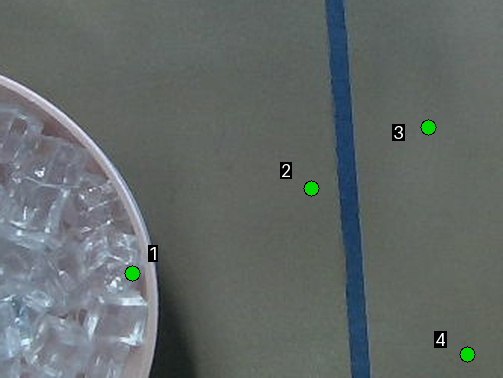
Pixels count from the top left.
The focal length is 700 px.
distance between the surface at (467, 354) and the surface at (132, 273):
183 millimetres
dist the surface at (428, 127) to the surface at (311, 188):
68 millimetres
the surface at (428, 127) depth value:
364 millimetres
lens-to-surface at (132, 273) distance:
323 millimetres
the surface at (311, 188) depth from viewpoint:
369 millimetres
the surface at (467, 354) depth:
370 millimetres
